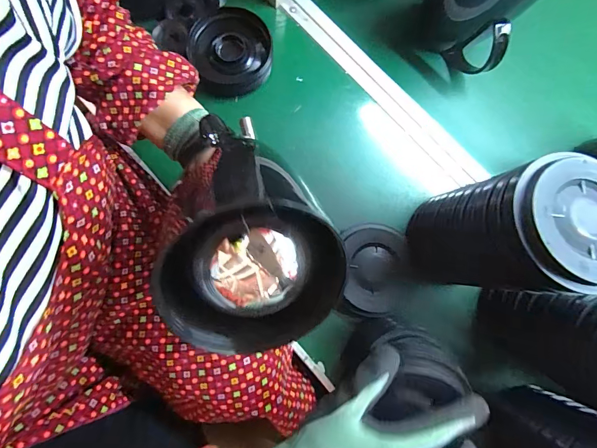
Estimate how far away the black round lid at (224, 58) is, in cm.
53.6
